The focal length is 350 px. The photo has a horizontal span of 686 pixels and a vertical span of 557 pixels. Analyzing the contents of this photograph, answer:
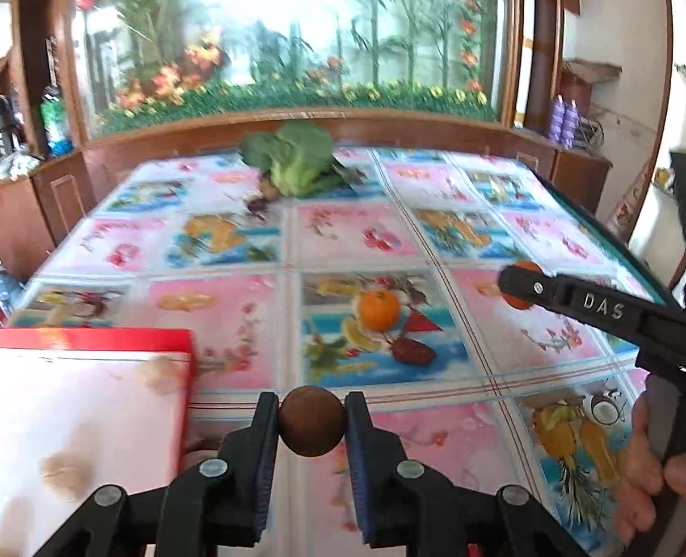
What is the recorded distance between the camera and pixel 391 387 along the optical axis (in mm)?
216

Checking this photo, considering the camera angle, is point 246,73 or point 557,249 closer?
point 557,249

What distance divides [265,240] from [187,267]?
0.09 metres

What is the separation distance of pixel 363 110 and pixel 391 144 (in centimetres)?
17.1

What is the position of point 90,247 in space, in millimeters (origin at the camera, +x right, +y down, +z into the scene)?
(-294, -46, 332)

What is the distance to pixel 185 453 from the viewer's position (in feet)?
0.54

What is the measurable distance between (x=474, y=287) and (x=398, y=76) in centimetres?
121.5

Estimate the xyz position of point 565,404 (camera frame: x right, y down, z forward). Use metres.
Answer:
(0.165, 0.085, 0.204)

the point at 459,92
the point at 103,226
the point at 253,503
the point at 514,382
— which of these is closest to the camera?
the point at 253,503

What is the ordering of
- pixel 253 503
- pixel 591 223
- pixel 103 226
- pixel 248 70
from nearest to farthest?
pixel 253 503
pixel 103 226
pixel 591 223
pixel 248 70

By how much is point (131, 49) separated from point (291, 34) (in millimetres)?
603

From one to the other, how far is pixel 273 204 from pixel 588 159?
1.51m

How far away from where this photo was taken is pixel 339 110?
1178 mm

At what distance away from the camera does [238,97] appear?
113.7 centimetres

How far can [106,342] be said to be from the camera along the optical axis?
0.20m

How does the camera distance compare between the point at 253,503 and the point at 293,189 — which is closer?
the point at 253,503

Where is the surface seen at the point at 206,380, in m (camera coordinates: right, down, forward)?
(-0.089, 0.066, 0.210)

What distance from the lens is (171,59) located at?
978 millimetres

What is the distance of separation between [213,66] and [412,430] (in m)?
1.31

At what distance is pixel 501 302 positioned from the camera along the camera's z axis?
0.29 m

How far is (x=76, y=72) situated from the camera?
2.848ft

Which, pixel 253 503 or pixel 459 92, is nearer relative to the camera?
pixel 253 503

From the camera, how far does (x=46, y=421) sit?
0.15 meters
